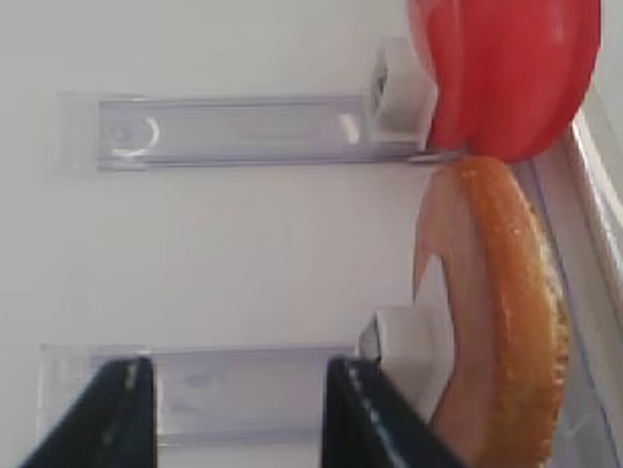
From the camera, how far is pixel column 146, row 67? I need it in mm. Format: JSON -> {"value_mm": 409}
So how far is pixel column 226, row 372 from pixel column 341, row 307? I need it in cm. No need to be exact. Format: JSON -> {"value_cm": 5}
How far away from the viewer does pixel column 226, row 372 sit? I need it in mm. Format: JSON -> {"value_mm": 338}
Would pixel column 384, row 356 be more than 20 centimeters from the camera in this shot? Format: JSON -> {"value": true}
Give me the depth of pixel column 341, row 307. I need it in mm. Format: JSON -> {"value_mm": 356}
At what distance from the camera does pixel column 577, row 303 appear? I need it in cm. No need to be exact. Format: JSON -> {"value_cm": 37}
